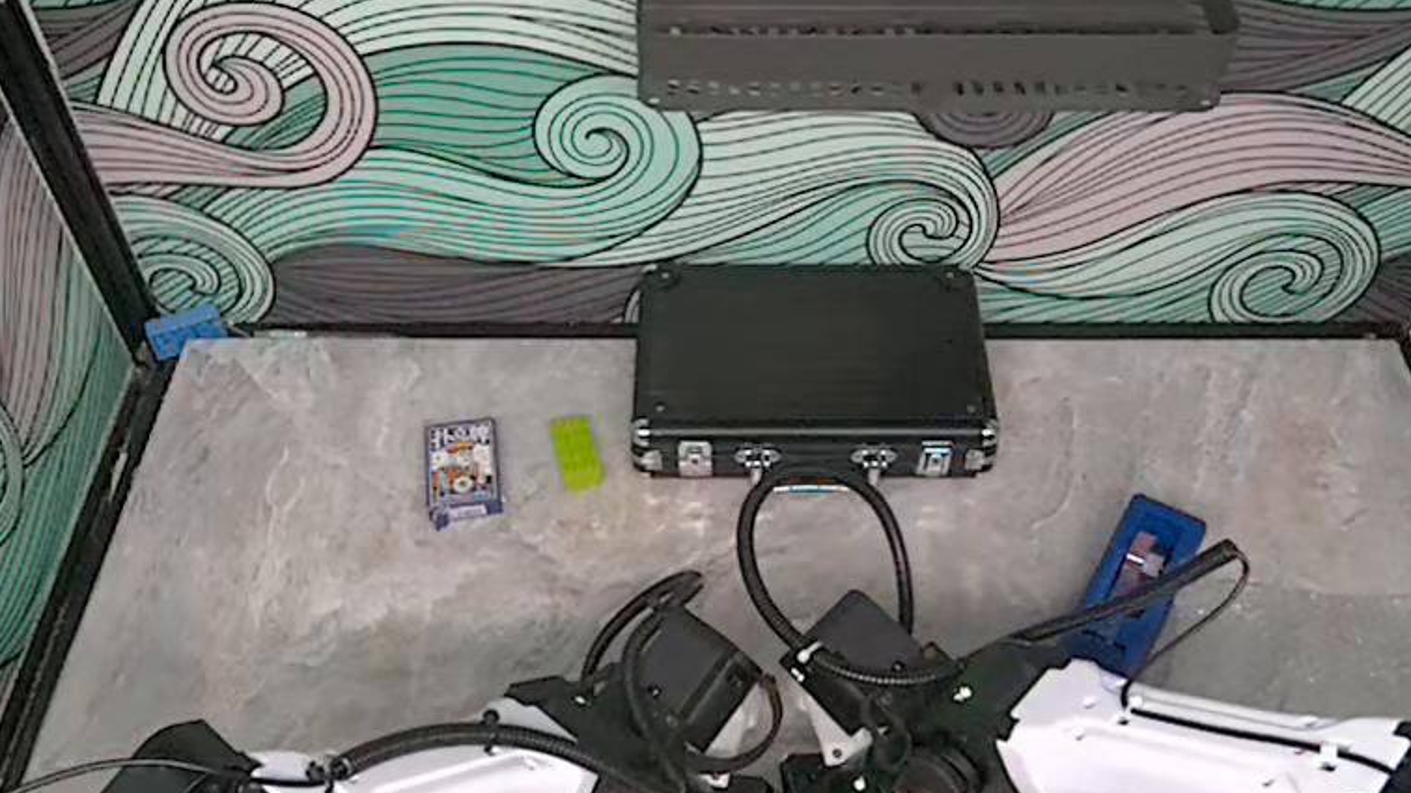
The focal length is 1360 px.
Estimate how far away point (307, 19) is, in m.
1.048
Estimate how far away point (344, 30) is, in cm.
105.3
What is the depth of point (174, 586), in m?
1.066
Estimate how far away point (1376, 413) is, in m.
1.184
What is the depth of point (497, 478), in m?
1.120
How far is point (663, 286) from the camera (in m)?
1.202
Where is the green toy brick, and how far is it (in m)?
(573, 441), 1.140 m
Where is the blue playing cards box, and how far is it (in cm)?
(456, 456), 112.5 cm
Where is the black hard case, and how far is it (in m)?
(768, 372), 1.146 m
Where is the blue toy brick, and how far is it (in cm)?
(170, 336), 124.6 cm
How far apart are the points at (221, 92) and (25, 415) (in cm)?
30.3
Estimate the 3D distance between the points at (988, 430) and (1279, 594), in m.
0.255
